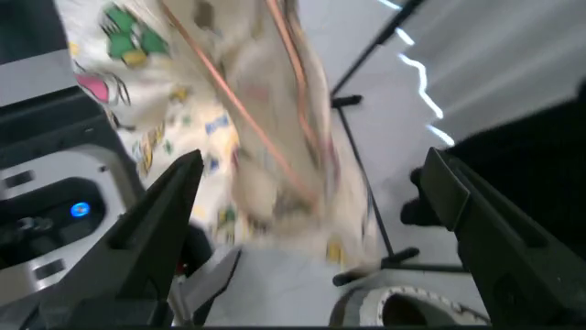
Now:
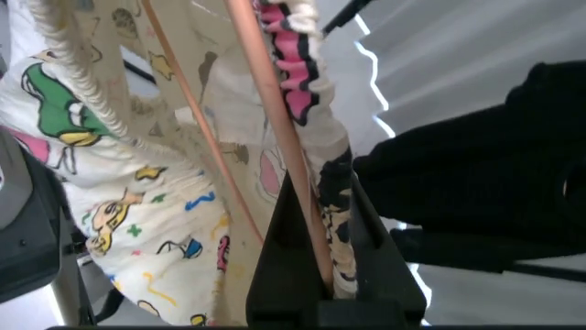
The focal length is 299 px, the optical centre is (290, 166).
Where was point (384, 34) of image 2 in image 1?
[428, 42]
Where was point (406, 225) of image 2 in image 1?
hidden
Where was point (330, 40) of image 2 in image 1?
[374, 56]
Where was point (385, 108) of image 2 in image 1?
[439, 116]
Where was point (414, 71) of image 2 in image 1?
[465, 74]
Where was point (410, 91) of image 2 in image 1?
[464, 94]
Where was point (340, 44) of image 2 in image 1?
[383, 58]
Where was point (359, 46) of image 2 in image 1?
[403, 57]
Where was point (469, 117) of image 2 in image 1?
[532, 116]
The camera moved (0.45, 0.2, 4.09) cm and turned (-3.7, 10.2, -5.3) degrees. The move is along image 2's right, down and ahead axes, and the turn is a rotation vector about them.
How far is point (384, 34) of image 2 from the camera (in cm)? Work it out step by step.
In image 1: (428, 42)
Lens distortion: small
Without the rotation = (428, 42) rotated by (3.7, -10.2, 5.3) degrees = (382, 38)
Disparity in y = 38 − 34 = 4 px, too small to triangulate
Depth ≈ 143.1 cm
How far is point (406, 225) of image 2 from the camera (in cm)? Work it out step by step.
In image 1: hidden, so can't triangulate
Depth ≈ 64.5 cm
